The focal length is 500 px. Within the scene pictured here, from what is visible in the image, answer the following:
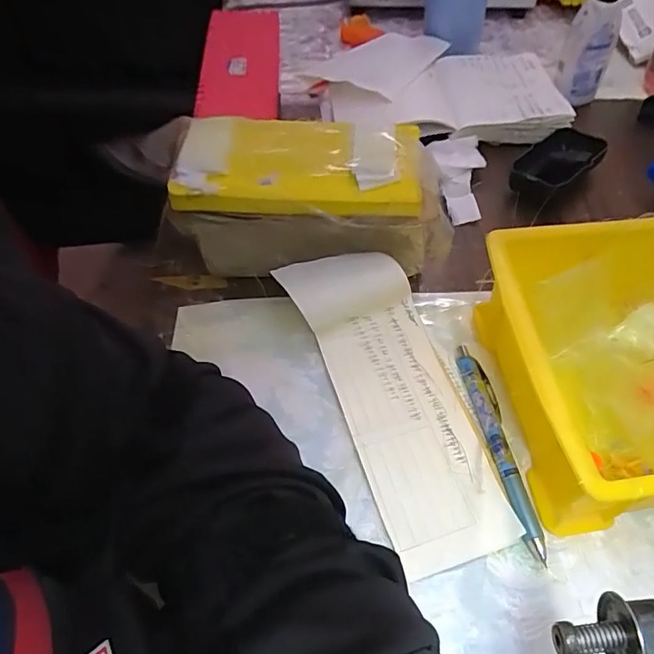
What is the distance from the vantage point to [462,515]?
26.8cm

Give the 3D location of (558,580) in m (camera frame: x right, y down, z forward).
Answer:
(0.126, 0.139, 0.247)

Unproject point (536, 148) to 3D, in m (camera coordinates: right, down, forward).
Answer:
(0.193, -0.160, 0.465)

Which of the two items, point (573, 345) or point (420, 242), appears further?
point (420, 242)

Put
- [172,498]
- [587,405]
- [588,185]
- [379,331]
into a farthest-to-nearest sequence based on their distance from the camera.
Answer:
[588,185] → [379,331] → [587,405] → [172,498]

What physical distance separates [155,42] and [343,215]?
2.477 feet

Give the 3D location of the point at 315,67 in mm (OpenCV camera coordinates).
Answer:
(-9, -301, 649)

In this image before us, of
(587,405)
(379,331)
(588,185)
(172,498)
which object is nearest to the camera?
(172,498)

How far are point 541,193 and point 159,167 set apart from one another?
0.612 meters

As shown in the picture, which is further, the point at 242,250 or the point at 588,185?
the point at 588,185

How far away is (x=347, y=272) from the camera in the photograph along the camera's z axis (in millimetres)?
350

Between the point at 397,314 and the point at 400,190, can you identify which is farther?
the point at 397,314

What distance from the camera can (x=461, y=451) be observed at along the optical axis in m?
0.294

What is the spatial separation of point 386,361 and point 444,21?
447mm

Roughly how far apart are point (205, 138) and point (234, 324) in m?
0.121

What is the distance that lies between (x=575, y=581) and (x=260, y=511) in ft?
0.640

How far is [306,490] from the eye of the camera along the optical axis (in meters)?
0.172

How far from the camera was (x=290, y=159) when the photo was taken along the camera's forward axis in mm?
340

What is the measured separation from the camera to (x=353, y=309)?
35.6 cm

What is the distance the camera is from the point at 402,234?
362mm

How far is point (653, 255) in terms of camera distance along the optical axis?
0.317 meters

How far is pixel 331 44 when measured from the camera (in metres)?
0.668

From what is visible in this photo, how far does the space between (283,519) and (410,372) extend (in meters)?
0.194
